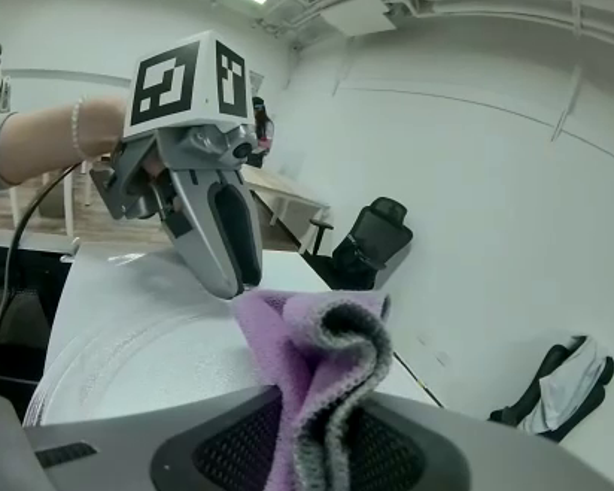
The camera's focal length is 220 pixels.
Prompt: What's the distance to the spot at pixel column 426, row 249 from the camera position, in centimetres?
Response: ~163.9cm.

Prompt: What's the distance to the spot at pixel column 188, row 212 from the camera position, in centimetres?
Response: ~14.8cm.

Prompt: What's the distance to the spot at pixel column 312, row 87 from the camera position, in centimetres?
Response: ~330.3cm.

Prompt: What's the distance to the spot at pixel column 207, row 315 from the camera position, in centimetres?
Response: ~16.2cm.

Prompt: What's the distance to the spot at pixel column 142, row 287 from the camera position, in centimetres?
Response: ~16.0cm.

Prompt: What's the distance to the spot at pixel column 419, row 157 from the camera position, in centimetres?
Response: ~177.6cm.

